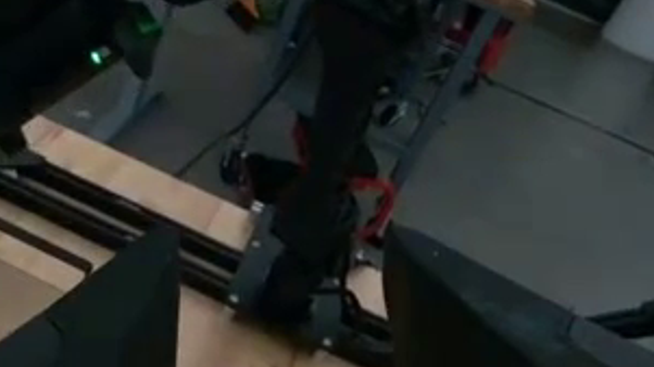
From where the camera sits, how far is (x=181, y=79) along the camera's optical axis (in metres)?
3.111

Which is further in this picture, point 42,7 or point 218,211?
point 218,211

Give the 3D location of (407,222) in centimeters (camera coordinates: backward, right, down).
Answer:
(-295.6, 31.2, 15.4)

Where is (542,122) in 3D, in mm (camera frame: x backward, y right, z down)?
(-4821, 1377, -406)

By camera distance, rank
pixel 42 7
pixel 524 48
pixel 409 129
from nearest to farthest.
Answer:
pixel 42 7 < pixel 409 129 < pixel 524 48

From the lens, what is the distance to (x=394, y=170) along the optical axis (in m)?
2.631

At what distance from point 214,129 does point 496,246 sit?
1290mm

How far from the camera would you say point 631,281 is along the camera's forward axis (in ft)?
11.124

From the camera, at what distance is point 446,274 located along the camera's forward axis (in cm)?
9.0

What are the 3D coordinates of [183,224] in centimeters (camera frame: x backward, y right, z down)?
(-84.3, -17.5, 5.0)

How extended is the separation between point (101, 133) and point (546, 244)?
2045 mm

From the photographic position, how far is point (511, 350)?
0.239ft

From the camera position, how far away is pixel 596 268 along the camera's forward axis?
10.981 feet

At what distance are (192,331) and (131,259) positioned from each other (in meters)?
0.650

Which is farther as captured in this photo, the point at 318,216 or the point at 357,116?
the point at 318,216

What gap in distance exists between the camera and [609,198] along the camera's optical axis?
415.2 cm

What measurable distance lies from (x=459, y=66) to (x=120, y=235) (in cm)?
185.9

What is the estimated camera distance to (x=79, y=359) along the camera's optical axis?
0.063 m

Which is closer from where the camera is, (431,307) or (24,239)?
(431,307)

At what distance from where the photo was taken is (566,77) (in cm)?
596.0

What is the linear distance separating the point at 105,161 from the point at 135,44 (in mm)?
616

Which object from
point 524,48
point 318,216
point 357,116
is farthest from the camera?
point 524,48

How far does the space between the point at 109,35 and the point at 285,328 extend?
54.3 cm
